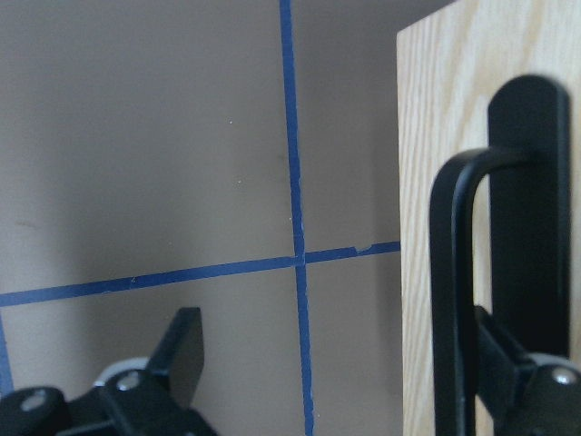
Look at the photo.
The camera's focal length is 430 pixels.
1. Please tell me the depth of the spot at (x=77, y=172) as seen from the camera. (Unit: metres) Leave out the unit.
0.318
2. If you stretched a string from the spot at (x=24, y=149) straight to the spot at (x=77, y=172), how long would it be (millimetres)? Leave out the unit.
38
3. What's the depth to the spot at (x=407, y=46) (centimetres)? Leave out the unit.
21.8
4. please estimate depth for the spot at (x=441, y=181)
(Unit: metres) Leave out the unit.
0.135
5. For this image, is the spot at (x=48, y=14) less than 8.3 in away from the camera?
no
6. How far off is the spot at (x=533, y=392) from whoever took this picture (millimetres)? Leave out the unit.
96
